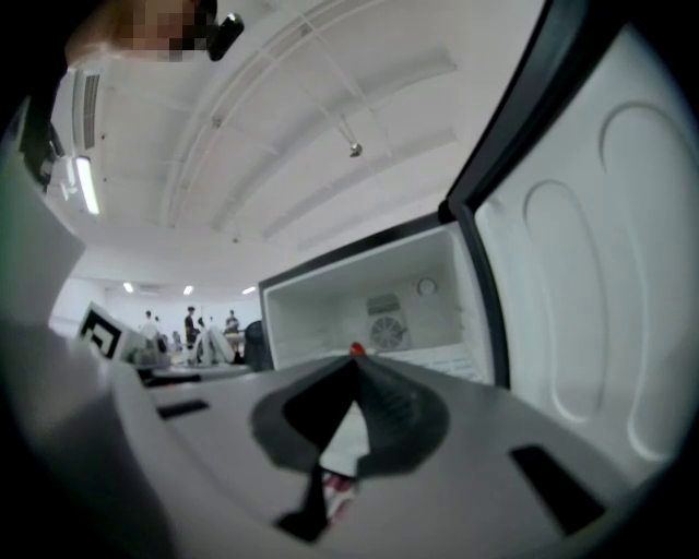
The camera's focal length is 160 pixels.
What depth does the camera see pixel <275, 162> at? Answer in a sentence.
Pixel <275, 162> appears at a camera distance of 2.375 m.
Estimate the true distance between pixel <489, 213> and pixel <348, 334>. Answer in a sentence.
As the crow flies, pixel <489, 213> to pixel <348, 334> is 0.438 m.
Are the camera and pixel <376, 225> separated by more than 6.7 m? Return a boolean.
false
Okay, pixel <312, 128> versus pixel <340, 254>: which one's closer to the camera? Answer in a sentence.
When pixel <312, 128> and pixel <340, 254> are compared by distance to the camera, the closer is pixel <340, 254>.
Distance of pixel <489, 213> from the lens? Answer in a sentence.
Pixel <489, 213> sits 0.099 m from the camera.
How far into the scene is pixel <348, 334>, counting from the camera? Answer in a sentence.
Pixel <348, 334> appears at a camera distance of 0.461 m.
What's the depth to pixel <380, 316>? Answer in a sentence.
The camera depth at pixel <380, 316> is 0.421 m.
